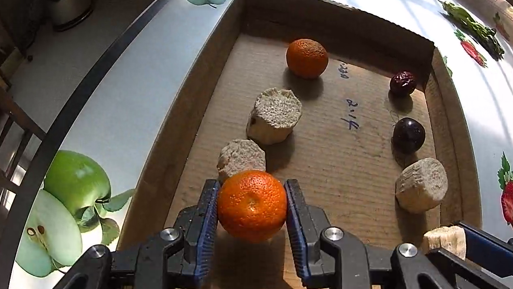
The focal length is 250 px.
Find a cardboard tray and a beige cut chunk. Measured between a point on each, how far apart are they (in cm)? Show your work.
Cardboard tray: at (334, 9), depth ≈ 19.9 cm
Beige cut chunk: at (241, 158), depth ≈ 13.4 cm
Offset in the image plane ≈ 14.3 cm
Depth offset = 19.9 - 13.4 = 6.5 cm
Distance = √(offset in the image plane² + depth offset²) = √(14.3² + 6.5²) = 15.7 cm
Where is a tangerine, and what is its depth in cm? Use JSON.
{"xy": [252, 205], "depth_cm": 9.9}
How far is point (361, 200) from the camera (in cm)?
14.3
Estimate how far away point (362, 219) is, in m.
0.136
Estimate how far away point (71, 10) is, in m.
1.221
